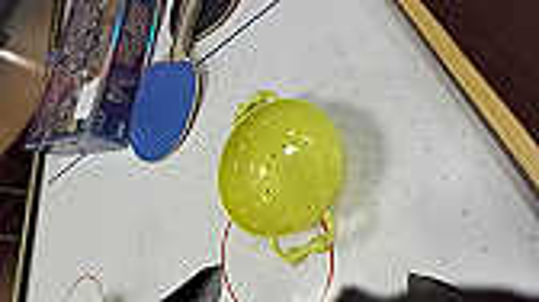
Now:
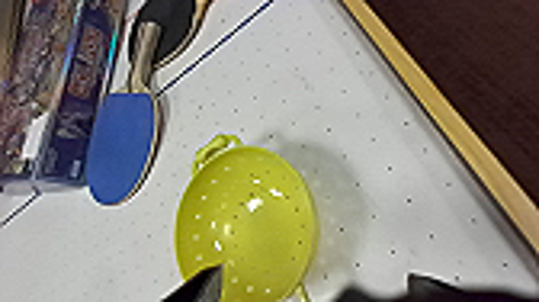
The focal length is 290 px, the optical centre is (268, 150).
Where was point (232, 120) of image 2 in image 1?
[267, 85]
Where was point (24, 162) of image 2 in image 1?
[76, 121]
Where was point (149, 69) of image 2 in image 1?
[190, 40]
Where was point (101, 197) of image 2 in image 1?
[143, 155]
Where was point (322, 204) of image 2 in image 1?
[348, 154]
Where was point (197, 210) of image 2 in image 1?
[236, 158]
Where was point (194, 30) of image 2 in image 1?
[232, 5]
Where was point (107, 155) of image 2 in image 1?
[150, 118]
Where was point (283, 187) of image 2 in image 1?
[315, 137]
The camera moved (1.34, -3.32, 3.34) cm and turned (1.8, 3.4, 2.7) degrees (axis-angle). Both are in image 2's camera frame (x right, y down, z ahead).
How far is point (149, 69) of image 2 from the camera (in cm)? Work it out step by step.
Same point in image 1: (190, 40)
Lens distortion: small
Corrected for the turn = (190, 40) rotated by (-1.8, -3.4, -2.7) degrees = (167, 53)
Shift in x = 167 - 149 = 18 px
Pixels from centre = 167 - 268 = -101 px
Depth = (focal length * move right - pixels from centre * move ahead) / shift = (290 * 1.34 - (-101) * 3.34) / 18 = (388.6 - (-337.34)) / 18 = 725.94 / 18 = 40.3 cm
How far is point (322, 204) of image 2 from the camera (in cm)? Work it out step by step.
Same point in image 1: (348, 154)
Lens distortion: small
Corrected for the turn = (348, 154) rotated by (-1.8, -3.4, -2.7) degrees = (330, 160)
Shift in y = 160 - 204 = -44 px
Pixels from centre = 160 - 150 = 10 px
Depth = (focal length * move down - pixels from centre * move ahead) / shift = (290 * (-3.32) - 10 * 3.34) / (-44) = (-962.8 - 33.4) / (-44) = -996.2 / (-44) = 22.6 cm
